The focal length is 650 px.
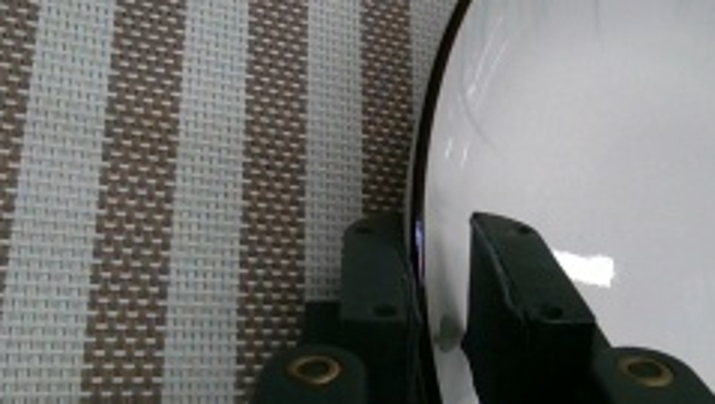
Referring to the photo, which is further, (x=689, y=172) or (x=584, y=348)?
(x=689, y=172)

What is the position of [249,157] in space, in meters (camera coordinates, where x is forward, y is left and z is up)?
(0.114, 0.019, 0.008)

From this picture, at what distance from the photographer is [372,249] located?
0.292ft

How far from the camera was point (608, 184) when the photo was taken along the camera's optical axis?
136 mm

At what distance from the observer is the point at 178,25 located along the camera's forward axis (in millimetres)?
115

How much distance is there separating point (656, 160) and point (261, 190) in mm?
92

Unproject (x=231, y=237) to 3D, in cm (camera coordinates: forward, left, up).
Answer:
(10.9, 2.1, -0.6)

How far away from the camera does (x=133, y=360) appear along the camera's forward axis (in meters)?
0.098

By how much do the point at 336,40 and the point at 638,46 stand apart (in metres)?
0.071

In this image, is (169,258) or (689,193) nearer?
(169,258)

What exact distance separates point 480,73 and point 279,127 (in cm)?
3.7

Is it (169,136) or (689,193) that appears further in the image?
(689,193)

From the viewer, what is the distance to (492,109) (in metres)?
0.118

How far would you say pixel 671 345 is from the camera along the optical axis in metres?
0.133

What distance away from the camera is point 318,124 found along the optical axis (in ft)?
0.399

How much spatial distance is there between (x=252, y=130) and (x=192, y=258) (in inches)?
1.00

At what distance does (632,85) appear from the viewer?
14.6 cm
